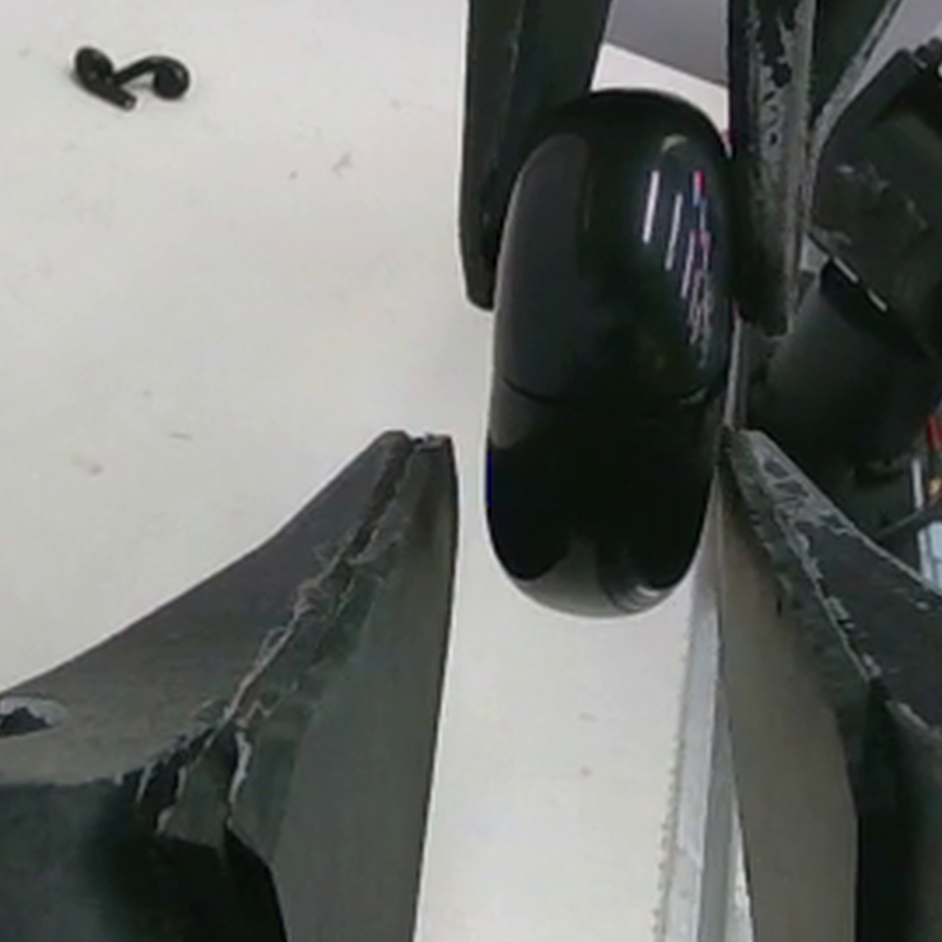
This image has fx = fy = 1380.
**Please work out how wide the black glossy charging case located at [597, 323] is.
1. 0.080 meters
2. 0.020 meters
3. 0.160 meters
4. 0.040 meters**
2

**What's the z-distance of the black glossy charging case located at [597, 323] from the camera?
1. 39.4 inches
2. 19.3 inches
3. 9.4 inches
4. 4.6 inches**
4

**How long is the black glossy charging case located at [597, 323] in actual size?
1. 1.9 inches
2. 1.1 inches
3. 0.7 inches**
1

